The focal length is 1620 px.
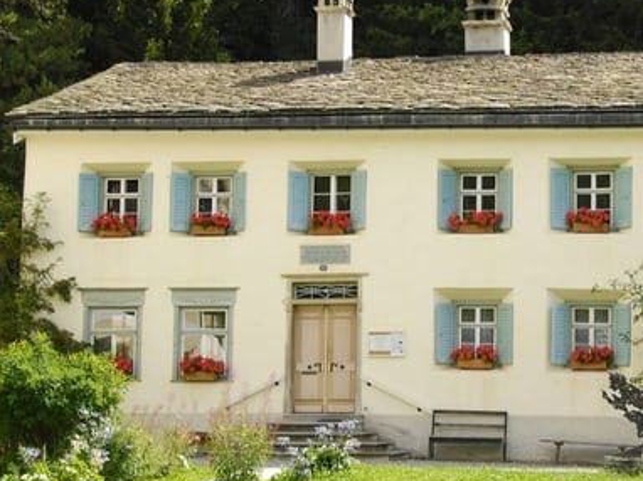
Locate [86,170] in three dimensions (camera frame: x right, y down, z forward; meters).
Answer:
(-3.99, -1.19, 27.65)

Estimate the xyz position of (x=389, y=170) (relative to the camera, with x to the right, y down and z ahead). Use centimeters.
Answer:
(112, -115, 2657)

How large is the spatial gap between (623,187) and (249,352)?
6.68 metres

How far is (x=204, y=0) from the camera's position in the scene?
1506 inches

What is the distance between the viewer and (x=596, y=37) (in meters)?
38.5

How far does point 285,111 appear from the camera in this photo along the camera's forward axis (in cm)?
2670

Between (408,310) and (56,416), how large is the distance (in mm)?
7400

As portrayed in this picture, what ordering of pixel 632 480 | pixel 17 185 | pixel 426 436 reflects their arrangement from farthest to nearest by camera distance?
1. pixel 17 185
2. pixel 426 436
3. pixel 632 480

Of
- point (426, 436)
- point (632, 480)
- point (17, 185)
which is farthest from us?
point (17, 185)

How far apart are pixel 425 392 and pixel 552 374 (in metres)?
2.09

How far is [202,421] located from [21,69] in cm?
1248

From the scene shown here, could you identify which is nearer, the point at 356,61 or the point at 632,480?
the point at 632,480

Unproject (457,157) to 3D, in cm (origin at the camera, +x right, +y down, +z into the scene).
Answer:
(221, -136, 2632)

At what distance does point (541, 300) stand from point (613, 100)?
134 inches

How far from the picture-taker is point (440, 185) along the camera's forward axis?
2638 centimetres

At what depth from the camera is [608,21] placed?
1525 inches

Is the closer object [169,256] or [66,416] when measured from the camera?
[66,416]

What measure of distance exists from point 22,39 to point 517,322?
52.1ft

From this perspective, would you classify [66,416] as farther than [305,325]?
No

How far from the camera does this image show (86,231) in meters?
27.5

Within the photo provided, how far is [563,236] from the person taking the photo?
1014 inches

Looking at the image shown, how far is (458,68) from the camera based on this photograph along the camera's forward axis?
1136 inches

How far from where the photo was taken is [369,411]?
2622 centimetres
